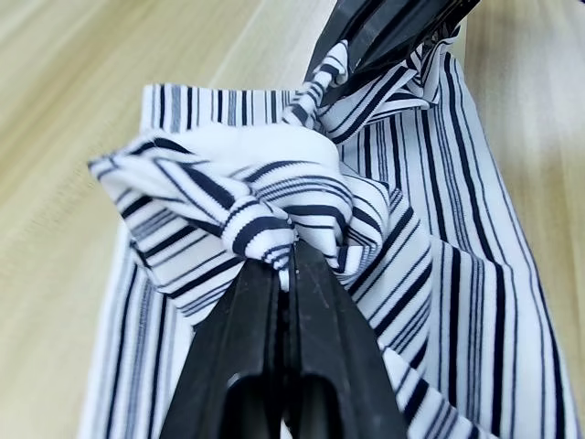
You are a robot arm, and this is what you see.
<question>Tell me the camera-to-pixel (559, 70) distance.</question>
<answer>19.9 centimetres.</answer>
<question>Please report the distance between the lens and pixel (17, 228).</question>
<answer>14.6 centimetres.</answer>
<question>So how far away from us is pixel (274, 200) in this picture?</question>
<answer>8.5 centimetres.</answer>
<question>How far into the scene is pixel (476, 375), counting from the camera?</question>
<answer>11.4 centimetres.</answer>
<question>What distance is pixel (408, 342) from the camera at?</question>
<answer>11.5 centimetres.</answer>
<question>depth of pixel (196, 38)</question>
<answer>21.5 centimetres.</answer>
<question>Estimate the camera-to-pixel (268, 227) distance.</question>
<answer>7.4 centimetres.</answer>
